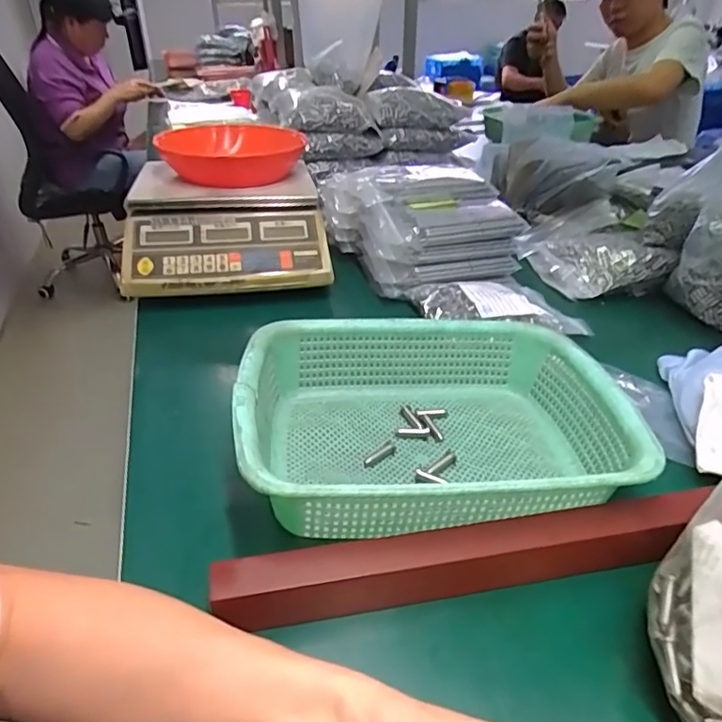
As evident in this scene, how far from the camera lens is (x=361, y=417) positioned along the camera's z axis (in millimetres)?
495

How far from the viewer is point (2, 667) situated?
25.6cm

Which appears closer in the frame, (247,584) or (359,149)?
(247,584)

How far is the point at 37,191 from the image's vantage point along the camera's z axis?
1.90 metres

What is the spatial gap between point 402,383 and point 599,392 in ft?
0.58

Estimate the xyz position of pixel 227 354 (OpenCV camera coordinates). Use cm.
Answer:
(-15.1, -0.7, 60.5)

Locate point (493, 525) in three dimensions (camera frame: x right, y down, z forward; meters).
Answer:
(0.088, 0.109, 0.359)

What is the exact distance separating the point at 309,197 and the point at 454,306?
25.2 centimetres

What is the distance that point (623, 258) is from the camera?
2.342 ft

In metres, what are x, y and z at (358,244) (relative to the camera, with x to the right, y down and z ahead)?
(-0.003, -0.166, 0.771)

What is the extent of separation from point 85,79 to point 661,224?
1739 millimetres

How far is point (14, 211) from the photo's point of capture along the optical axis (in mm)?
1850

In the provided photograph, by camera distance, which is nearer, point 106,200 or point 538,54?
point 538,54

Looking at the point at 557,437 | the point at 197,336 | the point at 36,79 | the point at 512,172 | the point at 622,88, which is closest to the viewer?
the point at 557,437

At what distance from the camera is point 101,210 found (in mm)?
2052

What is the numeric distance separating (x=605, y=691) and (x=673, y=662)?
0.163 feet

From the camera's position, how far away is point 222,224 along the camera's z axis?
0.70 metres

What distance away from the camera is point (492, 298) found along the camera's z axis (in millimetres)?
639

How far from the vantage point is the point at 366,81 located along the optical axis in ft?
3.73

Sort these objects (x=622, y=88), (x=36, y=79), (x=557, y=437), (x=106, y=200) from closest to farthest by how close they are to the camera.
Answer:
(x=557, y=437) < (x=622, y=88) < (x=36, y=79) < (x=106, y=200)

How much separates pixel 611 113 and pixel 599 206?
26.77 inches

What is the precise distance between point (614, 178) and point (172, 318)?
0.72 meters

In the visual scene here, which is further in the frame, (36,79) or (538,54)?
(36,79)
